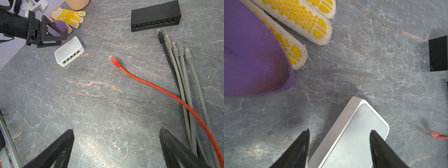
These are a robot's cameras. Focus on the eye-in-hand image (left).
**Question:** How do I get my jaws over to the white switch at (69, 50)? Need all three directions. Answer in a sentence.
**Answer:** It's 6.5 inches left, 1.0 inches up and 11.3 inches forward.

